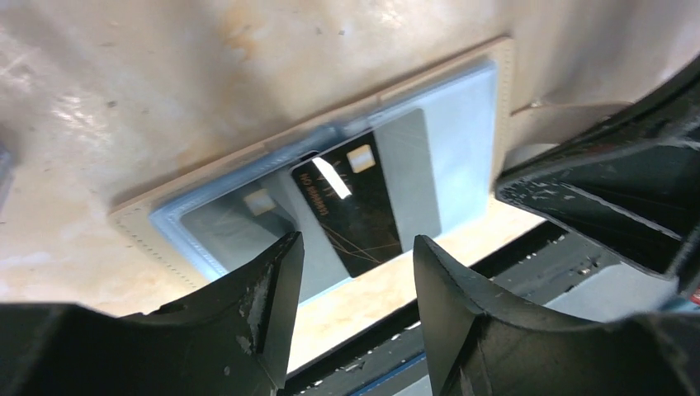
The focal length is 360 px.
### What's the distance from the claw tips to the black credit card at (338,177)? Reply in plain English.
The separation between the fingertips and the black credit card at (338,177) measures 0.029m.

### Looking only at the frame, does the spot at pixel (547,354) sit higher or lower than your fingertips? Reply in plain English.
In the frame, the spot at pixel (547,354) appears lower than the fingertips.

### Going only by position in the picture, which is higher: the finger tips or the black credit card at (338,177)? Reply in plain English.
The black credit card at (338,177) is higher in the picture.

